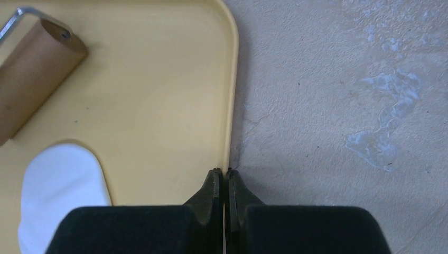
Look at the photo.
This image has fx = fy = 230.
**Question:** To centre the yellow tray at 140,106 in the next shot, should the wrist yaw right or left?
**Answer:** Left.

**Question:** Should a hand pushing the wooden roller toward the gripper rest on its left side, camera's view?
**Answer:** Yes.

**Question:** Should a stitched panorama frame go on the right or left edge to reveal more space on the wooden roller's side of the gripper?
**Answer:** Left.

